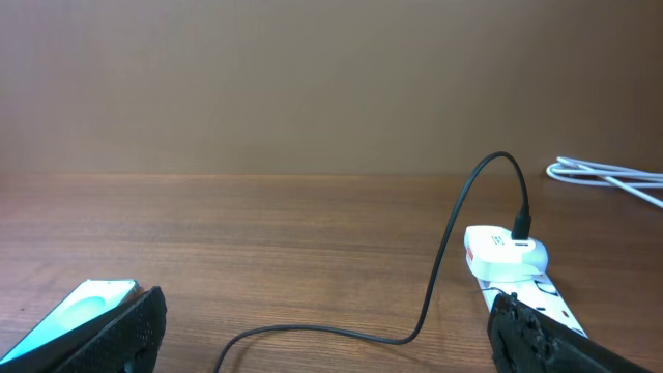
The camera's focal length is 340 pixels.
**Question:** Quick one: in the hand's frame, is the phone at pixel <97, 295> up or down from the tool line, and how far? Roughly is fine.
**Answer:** 19 cm down

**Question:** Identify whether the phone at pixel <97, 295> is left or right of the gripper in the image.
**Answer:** Left

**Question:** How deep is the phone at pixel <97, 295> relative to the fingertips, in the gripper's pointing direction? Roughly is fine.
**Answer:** 20 cm

